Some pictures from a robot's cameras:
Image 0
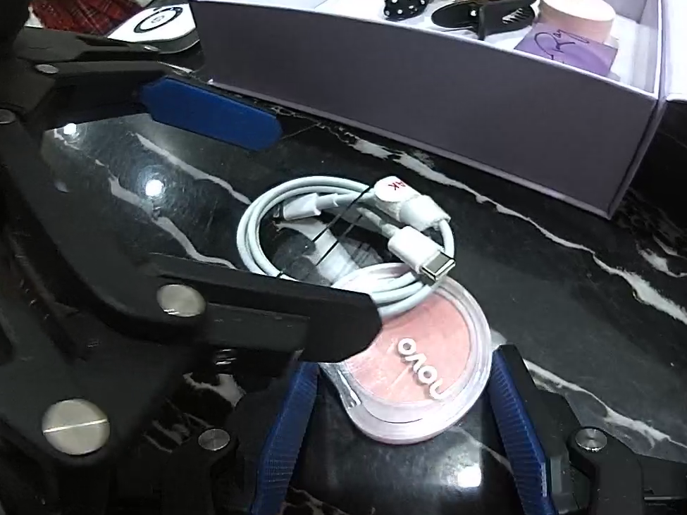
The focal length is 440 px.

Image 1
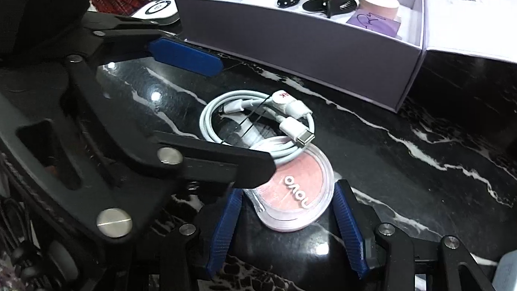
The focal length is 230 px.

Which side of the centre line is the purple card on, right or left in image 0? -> Right
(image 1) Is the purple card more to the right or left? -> Right
